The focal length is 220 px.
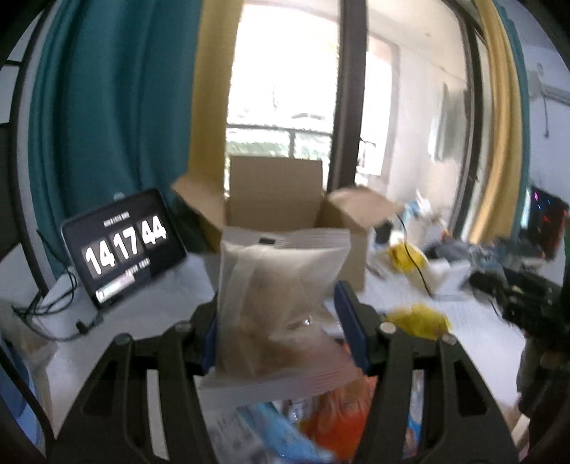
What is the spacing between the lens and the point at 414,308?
29.1 centimetres

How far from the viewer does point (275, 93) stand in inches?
66.61

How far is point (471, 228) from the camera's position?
0.796 metres

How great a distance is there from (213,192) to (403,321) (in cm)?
46.0

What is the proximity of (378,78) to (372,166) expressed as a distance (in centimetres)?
101.2

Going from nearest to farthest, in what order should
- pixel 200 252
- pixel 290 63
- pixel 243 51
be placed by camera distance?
1. pixel 200 252
2. pixel 243 51
3. pixel 290 63

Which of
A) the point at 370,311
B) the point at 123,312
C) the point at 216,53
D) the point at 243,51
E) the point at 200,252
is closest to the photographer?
the point at 370,311

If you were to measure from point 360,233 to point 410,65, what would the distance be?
7.868 feet

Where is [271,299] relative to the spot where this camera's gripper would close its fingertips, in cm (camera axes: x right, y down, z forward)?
(-0.5, -0.6, -4.2)

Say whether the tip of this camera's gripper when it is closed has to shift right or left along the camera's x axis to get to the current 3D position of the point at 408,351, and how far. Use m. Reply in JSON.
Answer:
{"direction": "right", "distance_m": 0.043}

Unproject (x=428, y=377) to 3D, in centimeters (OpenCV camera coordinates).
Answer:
(5.4, 5.4, 5.4)

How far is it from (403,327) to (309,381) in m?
0.258

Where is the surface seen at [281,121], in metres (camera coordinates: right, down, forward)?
(-0.014, -0.999, 1.830)

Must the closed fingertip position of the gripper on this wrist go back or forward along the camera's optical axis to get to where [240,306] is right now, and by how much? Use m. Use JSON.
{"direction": "back", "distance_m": 0.044}

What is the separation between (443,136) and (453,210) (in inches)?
30.00

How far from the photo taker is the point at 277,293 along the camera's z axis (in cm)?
8.9

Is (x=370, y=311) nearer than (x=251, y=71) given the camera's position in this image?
Yes

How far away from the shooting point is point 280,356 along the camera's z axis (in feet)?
0.301

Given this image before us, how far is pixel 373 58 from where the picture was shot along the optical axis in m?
1.622

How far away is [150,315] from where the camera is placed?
30.5 centimetres

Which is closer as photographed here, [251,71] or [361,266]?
[361,266]

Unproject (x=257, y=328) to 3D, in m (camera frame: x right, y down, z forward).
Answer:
(-0.012, 0.043, 0.090)

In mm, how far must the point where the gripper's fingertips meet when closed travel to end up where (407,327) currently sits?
261

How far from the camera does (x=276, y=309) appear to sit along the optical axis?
0.090 meters

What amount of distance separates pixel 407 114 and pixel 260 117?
5.191 ft

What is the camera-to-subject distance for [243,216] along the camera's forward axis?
1.873ft

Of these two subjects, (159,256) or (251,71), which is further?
(251,71)
